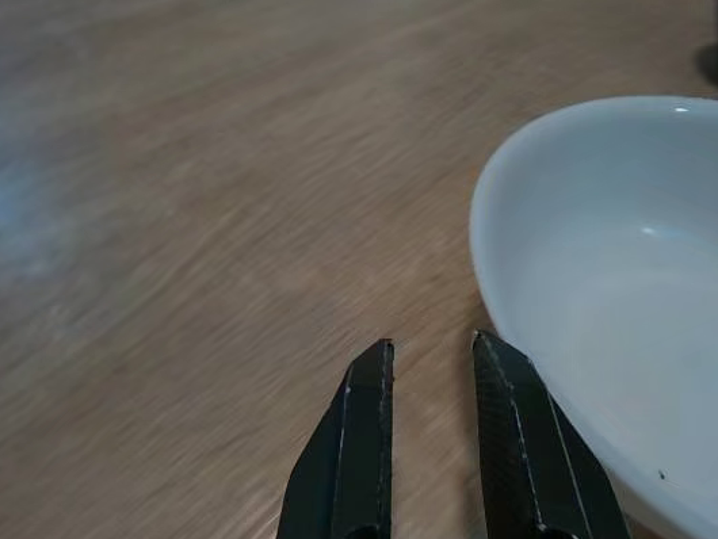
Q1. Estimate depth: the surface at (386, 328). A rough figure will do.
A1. 17 cm

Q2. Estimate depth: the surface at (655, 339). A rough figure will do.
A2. 15 cm

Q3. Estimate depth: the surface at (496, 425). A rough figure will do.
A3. 8 cm

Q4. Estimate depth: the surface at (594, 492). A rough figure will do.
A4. 7 cm

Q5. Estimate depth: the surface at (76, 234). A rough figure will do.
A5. 19 cm

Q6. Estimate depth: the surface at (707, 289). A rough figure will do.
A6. 16 cm

